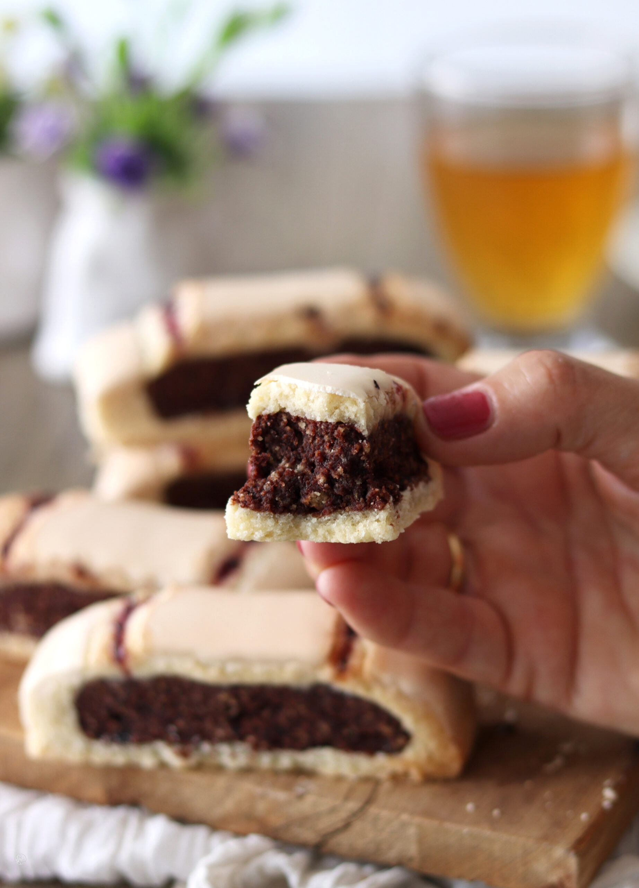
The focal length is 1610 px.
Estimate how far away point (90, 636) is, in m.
0.416
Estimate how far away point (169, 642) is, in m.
0.406
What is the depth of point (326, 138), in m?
0.858
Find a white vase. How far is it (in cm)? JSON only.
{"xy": [96, 268], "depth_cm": 63.8}
